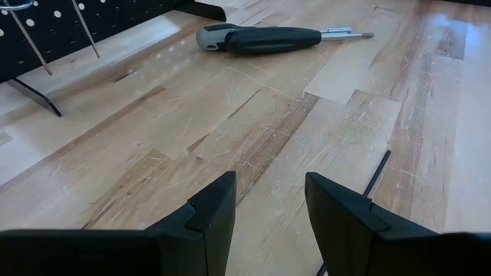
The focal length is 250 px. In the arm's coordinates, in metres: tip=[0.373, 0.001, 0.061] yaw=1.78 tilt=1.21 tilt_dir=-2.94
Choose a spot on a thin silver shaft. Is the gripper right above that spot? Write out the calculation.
Thin silver shaft: pixel (79, 14)
Where the gripper would land: (262, 243)
Error right in the picture ≈ -0.186 m
Error up in the picture ≈ 0.207 m
Picture right, in the arm's axes = (cos(yaw), sin(yaw)) = (cos(1.78), sin(1.78)) = (-0.208, 0.978)
Picture up, in the arm's axes = (-sin(yaw), cos(yaw)) = (-0.978, -0.208)
Move = error right × picture right + error up × picture up = -0.186 × (-0.208, 0.978) + 0.207 × (-0.978, -0.208) = (-0.164, -0.225) m
Goal = tip + move = (0.373, 0.001) + (-0.164, -0.225) = (0.209, -0.224) m
Length of the move = √((-0.164)² + (-0.225)²) = 0.278 m
Lined up (within 0.02 m)? 0.278 ≥ 0.02, so no
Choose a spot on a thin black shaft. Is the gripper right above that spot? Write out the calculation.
Thin black shaft: pixel (386, 156)
Where the gripper would land: (262, 243)
Error right in the picture ≈ 0.098 m
Error up in the picture ≈ 0.066 m
Picture right, in the arm's axes = (cos(yaw), sin(yaw)) = (cos(1.78), sin(1.78)) = (-0.208, 0.978)
Picture up, in the arm's axes = (-sin(yaw), cos(yaw)) = (-0.978, -0.208)
Move = error right × picture right + error up × picture up = 0.098 × (-0.208, 0.978) + 0.066 × (-0.978, -0.208) = (-0.085, 0.082) m
Goal = tip + move = (0.373, 0.001) + (-0.085, 0.082) = (0.288, 0.083) m
Length of the move = √((-0.085)² + 0.082²) = 0.118 m
Lined up (within 0.02 m)? 0.118 ≥ 0.02, so no
